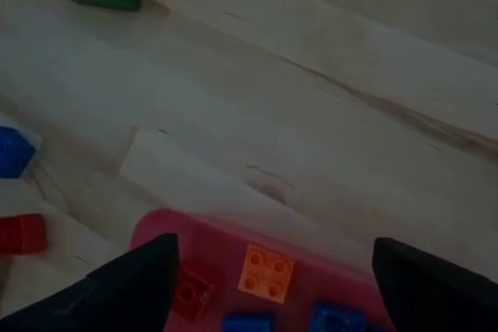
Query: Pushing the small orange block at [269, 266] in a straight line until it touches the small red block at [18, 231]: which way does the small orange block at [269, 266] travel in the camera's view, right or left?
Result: left
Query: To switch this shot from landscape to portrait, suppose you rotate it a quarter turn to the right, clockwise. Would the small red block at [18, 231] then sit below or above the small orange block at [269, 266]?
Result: above
